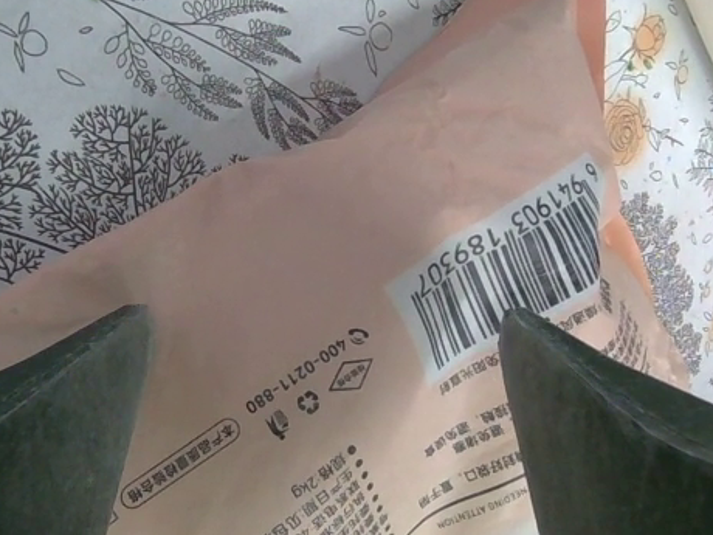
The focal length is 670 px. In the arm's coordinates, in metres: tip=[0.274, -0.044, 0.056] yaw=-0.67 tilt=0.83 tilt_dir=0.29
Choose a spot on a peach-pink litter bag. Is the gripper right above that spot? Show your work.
Peach-pink litter bag: at (330, 270)
Where the gripper would land: (304, 306)
Offset right in the image ≈ 0.009 m
Offset up in the image ≈ 0.007 m
Image right, in the arm's axes = (cos(yaw), sin(yaw)) = (cos(-0.67), sin(-0.67)) = (0.784, -0.621)
Image up, in the arm's axes = (-sin(yaw), cos(yaw)) = (0.621, 0.784)
Move = offset right · image right + offset up · image up = 0.009 · (0.784, -0.621) + 0.007 · (0.621, 0.784) = (0.011, 0.000) m
Goal = tip + move = (0.274, -0.044) + (0.011, 0.000) = (0.285, -0.044) m
Length of the move = √(0.011² + 0.000²) = 0.011 m
Lined up (within 0.02 m)? 0.011 < 0.02, so yes
